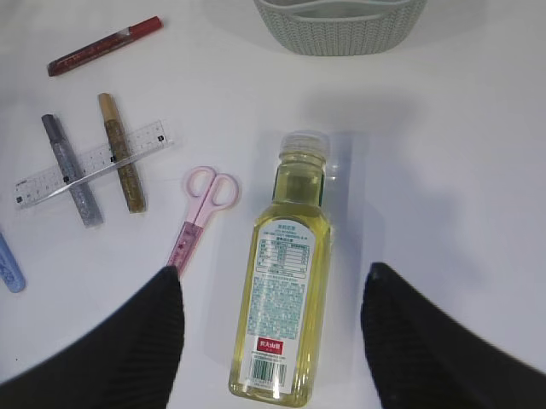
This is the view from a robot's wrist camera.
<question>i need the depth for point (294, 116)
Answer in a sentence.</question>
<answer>In camera coordinates, point (294, 116) has a depth of 39.7 cm.</answer>
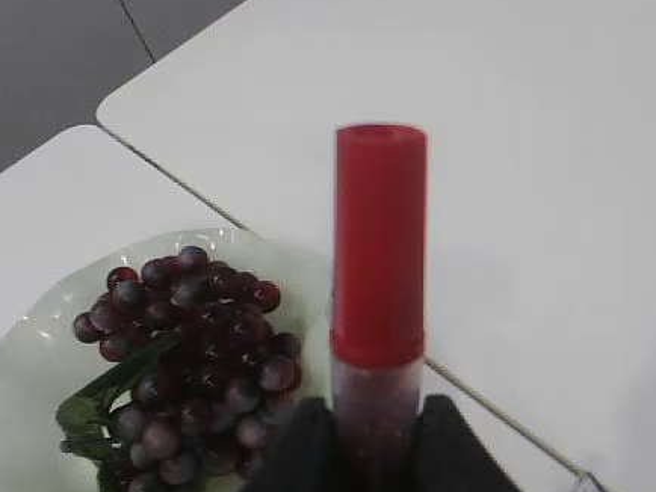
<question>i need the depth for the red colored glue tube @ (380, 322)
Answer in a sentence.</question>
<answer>In camera coordinates, the red colored glue tube @ (380, 322) has a depth of 9.4 cm.</answer>
